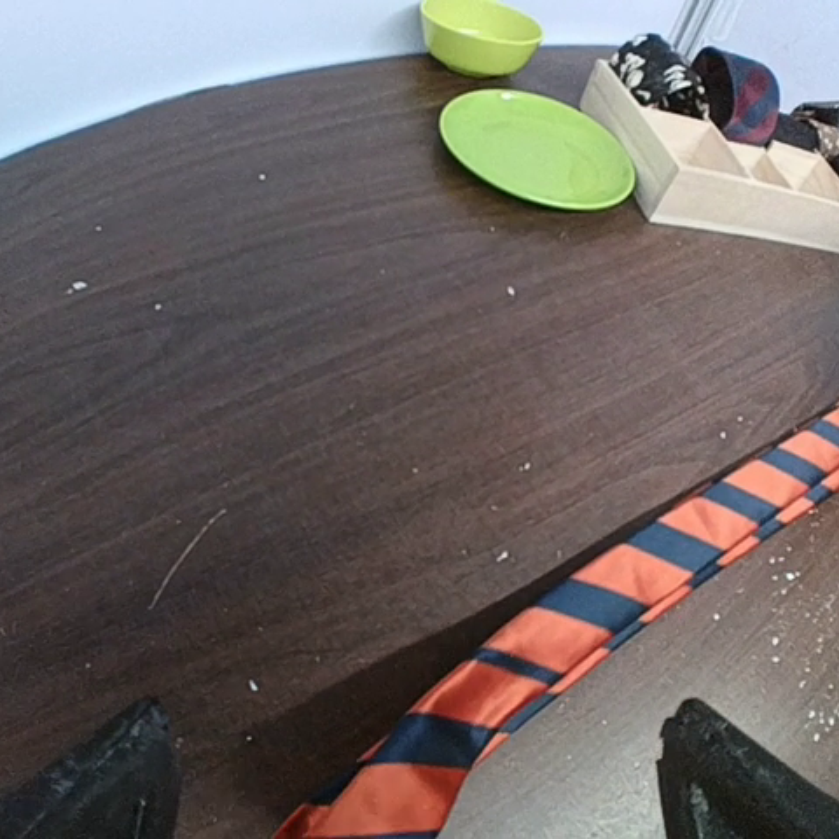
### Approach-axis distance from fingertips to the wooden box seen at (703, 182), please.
About 34.6 cm.

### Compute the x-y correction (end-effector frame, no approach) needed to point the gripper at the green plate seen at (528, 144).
8.2 cm to the right and 12.3 cm up.

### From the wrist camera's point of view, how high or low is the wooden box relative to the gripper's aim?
10.5 cm up.

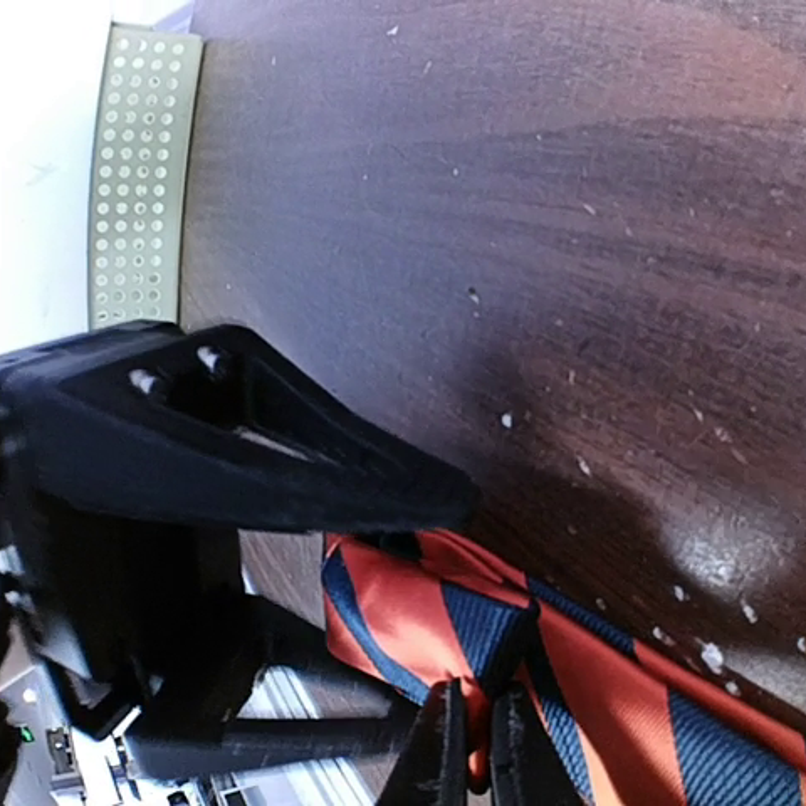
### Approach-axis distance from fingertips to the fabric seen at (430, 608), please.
About 1.3 cm.

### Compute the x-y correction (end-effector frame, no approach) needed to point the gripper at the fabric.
0.9 cm to the left and 1.2 cm up.

